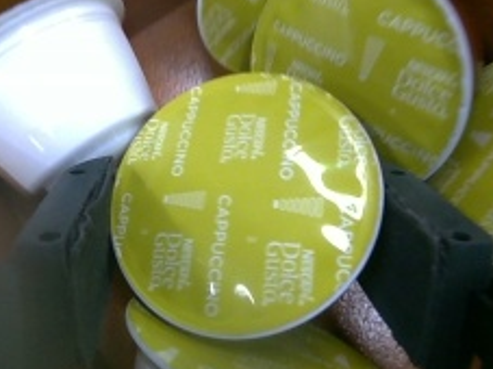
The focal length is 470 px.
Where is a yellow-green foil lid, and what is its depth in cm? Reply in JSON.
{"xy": [246, 202], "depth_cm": 7.5}
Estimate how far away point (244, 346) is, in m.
0.07
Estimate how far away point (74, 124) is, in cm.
9.6
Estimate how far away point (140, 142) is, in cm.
8.7
